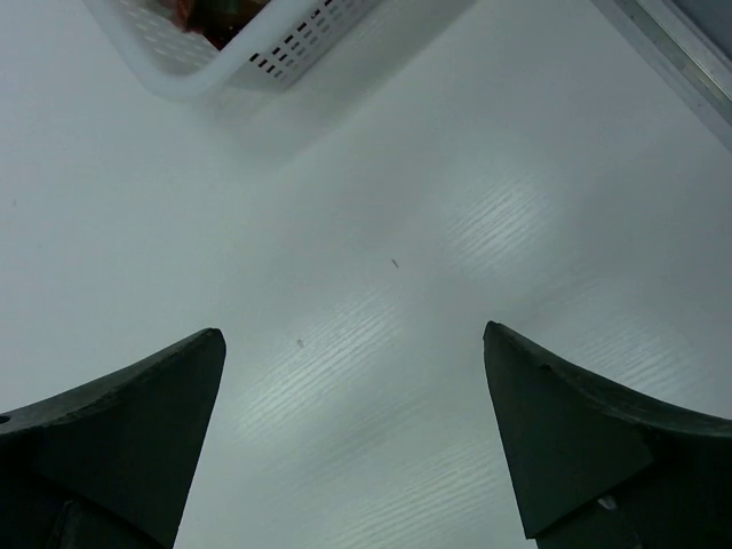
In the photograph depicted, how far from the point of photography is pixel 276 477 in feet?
1.079

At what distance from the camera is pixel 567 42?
0.282 metres

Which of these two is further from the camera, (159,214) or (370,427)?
(159,214)

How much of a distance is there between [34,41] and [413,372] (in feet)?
1.446

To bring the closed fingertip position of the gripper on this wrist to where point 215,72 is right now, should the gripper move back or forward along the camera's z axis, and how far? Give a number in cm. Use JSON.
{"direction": "forward", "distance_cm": 8.7}

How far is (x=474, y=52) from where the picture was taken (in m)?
0.297

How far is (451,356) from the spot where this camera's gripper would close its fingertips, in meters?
0.162

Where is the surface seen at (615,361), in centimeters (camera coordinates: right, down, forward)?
(14.9, 5.1, 27.0)

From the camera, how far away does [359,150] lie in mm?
317

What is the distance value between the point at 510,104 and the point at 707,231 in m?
0.138

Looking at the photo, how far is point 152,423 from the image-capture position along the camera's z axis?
0.327 ft

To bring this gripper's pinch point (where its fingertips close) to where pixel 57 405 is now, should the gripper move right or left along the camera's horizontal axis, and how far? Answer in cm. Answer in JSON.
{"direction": "left", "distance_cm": 5.3}

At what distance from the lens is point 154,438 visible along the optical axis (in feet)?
0.331

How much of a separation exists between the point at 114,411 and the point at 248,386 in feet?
0.855

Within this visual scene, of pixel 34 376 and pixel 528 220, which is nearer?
pixel 528 220

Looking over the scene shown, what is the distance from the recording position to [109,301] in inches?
14.69

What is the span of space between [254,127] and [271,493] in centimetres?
27.2

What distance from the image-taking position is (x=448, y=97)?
301mm

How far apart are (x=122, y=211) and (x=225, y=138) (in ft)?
0.359

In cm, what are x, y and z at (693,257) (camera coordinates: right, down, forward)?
(18.9, -1.2, 26.0)

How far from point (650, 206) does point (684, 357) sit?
3.57 inches

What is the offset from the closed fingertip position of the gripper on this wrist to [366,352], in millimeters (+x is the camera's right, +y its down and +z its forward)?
(4, 32, 163)

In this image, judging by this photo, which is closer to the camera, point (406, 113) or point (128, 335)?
point (406, 113)

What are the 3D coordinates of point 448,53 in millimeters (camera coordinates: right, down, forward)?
(54, -151, 301)

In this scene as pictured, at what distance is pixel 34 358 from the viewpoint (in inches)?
15.52
